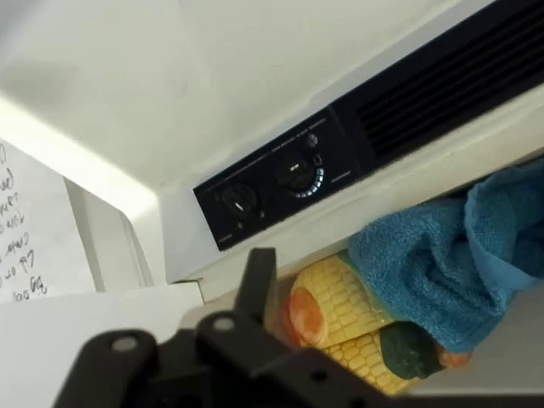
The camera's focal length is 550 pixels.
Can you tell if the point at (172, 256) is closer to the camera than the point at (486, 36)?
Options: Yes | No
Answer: No
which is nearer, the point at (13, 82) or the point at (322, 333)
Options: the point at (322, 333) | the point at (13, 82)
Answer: the point at (13, 82)
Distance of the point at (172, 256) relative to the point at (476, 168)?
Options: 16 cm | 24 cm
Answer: 24 cm
